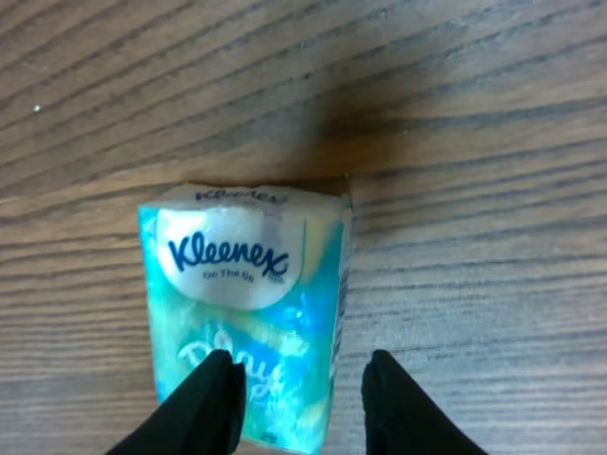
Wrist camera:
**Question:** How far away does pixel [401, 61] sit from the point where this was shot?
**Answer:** 4.1 in

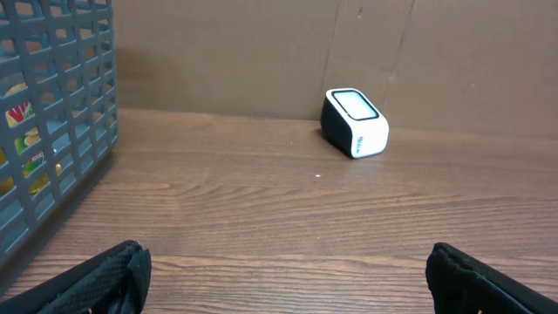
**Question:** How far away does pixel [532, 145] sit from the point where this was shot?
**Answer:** 25.9 in

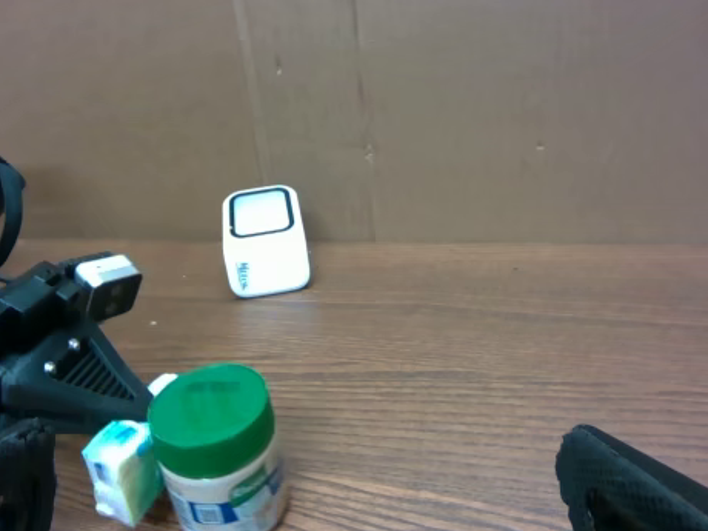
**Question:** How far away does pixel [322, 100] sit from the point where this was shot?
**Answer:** 23.5 in

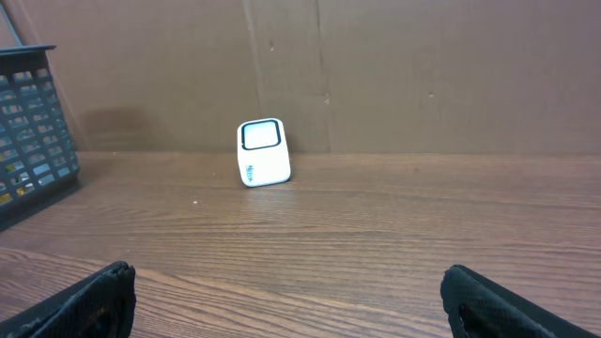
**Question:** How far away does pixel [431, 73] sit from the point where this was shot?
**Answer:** 20.8 in

